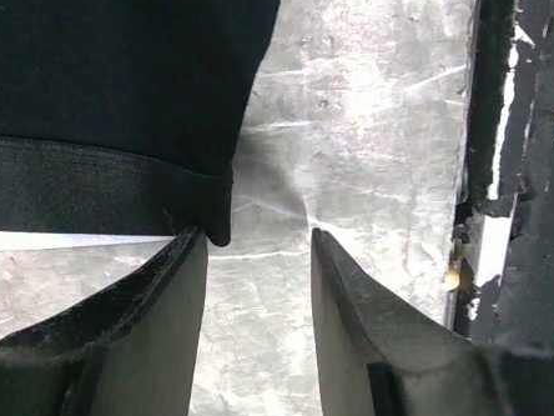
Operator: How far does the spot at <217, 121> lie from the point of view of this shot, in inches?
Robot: The camera is 5 in from the spot at <217, 121>.
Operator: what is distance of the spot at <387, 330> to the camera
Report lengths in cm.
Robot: Its depth is about 8 cm.
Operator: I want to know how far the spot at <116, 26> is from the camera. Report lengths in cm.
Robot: The depth is 11 cm.
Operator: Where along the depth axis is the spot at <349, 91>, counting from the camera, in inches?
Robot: About 5 in.
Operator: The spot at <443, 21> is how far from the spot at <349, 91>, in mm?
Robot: Roughly 29 mm.
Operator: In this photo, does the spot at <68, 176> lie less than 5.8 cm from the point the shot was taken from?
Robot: No
